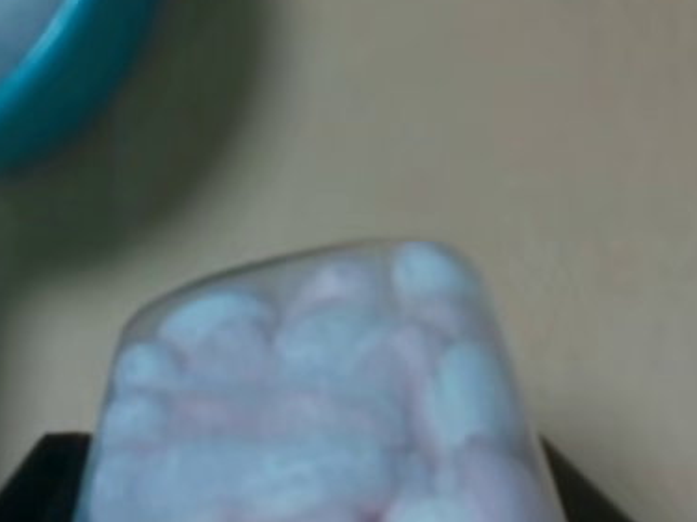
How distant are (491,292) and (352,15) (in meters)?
0.062

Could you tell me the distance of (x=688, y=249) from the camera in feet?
0.756

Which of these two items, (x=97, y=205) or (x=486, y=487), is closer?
(x=486, y=487)

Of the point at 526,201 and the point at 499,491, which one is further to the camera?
the point at 526,201

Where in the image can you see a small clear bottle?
[313, 472]

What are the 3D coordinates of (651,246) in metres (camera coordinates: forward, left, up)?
(0.230, -0.060, 0.003)

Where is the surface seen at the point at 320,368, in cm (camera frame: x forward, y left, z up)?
(10.4, 0.3, -1.0)

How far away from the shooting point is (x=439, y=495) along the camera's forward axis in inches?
3.68

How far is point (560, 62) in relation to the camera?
0.750 ft

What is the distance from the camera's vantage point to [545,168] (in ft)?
0.752

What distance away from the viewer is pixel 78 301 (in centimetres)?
23.0

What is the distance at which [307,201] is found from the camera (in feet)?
0.752

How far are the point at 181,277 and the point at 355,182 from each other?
0.040 meters

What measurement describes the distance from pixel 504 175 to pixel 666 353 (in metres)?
0.047

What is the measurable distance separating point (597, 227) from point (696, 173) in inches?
0.85

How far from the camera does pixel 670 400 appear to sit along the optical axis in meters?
0.232

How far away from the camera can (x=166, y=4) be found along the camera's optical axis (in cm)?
22.7

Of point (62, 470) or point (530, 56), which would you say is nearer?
point (62, 470)
